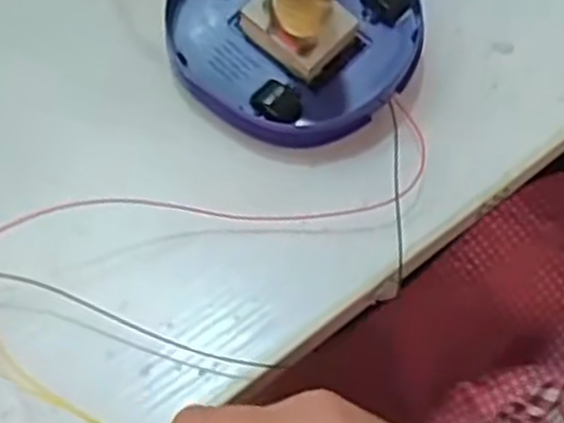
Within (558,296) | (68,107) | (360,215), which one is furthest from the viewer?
(558,296)

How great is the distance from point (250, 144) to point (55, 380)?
12.4 centimetres

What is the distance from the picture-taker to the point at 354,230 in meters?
0.332

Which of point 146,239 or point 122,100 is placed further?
point 122,100

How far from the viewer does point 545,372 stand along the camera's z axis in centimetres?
49.0

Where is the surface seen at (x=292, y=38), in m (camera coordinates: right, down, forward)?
(0.005, -0.073, 0.344)

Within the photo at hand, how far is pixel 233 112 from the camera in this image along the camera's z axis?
348 mm

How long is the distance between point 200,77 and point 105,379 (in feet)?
0.430

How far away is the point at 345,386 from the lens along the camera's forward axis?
1.778 feet

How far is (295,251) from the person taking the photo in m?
0.332

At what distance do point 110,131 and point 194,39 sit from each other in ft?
0.180

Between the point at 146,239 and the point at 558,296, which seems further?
the point at 558,296

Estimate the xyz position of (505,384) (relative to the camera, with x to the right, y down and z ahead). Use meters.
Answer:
(0.137, 0.106, 0.490)

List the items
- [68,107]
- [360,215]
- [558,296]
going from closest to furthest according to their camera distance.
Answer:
1. [360,215]
2. [68,107]
3. [558,296]

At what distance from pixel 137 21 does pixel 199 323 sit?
0.148 metres

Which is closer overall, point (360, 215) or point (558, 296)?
point (360, 215)

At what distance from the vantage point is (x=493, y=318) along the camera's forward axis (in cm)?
54.3

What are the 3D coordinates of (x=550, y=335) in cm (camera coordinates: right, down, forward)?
(17.6, 8.1, 51.8)

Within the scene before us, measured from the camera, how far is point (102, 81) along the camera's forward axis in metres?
0.371

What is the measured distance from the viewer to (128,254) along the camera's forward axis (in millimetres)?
330

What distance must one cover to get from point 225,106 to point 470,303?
279 millimetres

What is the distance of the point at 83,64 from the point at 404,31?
0.145 meters

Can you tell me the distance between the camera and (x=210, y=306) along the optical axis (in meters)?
0.324
